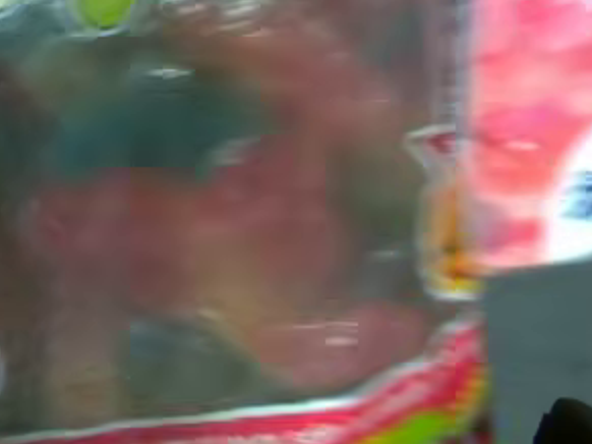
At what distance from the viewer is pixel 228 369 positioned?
0.306 ft

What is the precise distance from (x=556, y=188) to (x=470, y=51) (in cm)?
2.6

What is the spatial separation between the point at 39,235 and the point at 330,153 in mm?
42

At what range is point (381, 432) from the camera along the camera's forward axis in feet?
0.326

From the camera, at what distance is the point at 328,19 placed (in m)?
0.092

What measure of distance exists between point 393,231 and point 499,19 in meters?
0.033

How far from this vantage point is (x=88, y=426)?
0.295ft

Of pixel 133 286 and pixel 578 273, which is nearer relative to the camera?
pixel 133 286

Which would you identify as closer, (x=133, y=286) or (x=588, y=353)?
(x=133, y=286)

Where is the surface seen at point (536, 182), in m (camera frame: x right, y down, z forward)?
(0.036, -0.006, 0.106)

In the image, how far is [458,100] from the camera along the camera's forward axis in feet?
0.327

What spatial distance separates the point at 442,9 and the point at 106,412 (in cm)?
7.4

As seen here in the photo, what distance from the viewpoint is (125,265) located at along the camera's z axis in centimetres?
8.9

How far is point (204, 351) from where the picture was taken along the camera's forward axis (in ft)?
0.303

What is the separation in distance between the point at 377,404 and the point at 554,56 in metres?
0.056

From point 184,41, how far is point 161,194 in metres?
0.021

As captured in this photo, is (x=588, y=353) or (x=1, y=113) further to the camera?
(x=588, y=353)

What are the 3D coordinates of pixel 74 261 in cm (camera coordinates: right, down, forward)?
(-3.0, 0.5, 8.7)

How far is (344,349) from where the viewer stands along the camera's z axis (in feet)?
0.319

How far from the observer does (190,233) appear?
90 mm

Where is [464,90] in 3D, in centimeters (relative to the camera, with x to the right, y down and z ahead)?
(2.4, -1.9, 9.9)
